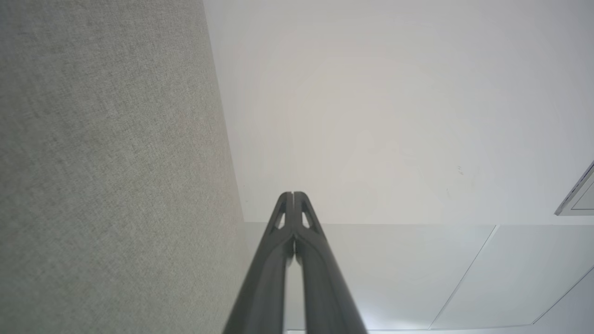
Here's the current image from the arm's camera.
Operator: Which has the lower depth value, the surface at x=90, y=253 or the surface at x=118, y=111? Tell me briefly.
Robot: It looks like the surface at x=90, y=253 is nearer.
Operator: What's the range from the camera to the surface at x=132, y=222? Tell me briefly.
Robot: The depth is 17.7 centimetres.
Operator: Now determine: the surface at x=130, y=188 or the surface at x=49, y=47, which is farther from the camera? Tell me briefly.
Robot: The surface at x=130, y=188 is the farther one.
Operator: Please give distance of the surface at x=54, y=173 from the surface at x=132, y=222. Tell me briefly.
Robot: It's about 7.1 centimetres.
